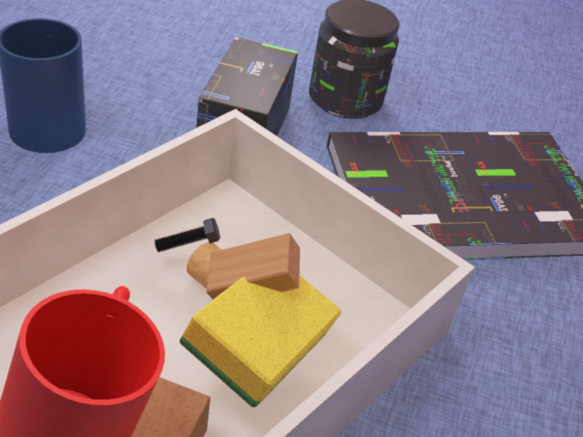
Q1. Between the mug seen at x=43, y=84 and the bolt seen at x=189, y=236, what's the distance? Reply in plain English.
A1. Roughly 20.1 cm.

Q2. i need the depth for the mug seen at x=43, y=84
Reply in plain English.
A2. Roughly 70.9 cm from the viewpoint.

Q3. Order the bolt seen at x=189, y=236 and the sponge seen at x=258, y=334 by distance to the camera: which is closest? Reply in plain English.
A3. That's the sponge.

